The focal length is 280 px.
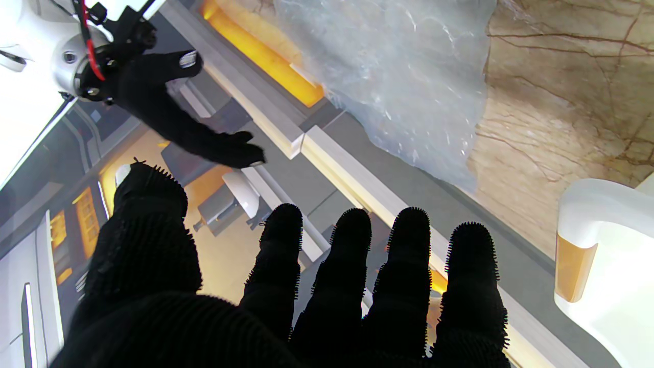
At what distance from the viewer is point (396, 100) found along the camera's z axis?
407mm

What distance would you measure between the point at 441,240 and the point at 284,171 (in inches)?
13.77

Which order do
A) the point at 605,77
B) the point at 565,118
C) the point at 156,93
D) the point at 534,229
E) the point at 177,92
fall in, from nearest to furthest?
the point at 605,77, the point at 565,118, the point at 156,93, the point at 534,229, the point at 177,92

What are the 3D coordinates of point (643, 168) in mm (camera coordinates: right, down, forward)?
(222, -17, 187)

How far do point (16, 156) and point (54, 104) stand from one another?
10.51 inches

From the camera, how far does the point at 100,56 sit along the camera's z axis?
0.29 meters

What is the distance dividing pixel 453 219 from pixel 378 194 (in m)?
0.14

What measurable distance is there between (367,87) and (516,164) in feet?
0.80

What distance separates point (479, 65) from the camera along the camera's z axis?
231 mm

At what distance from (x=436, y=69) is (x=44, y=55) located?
39.6cm

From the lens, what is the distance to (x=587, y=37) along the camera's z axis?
0.496 feet

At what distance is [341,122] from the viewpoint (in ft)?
2.07

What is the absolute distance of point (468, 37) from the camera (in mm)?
217

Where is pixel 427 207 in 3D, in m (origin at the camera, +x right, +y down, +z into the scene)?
(0.197, 0.026, 0.509)

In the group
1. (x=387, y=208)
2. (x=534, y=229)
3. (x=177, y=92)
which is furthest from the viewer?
(x=177, y=92)

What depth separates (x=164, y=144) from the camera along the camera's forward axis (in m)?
0.80

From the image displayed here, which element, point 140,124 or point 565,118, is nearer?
point 565,118

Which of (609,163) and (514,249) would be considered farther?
(514,249)

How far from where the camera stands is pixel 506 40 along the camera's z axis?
0.19 m

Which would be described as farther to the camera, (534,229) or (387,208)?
(387,208)

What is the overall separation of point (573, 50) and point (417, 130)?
0.27 metres

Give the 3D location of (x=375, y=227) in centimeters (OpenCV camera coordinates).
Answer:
(10.4, 6.4, 52.2)

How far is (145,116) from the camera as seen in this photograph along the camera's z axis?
30.9 centimetres
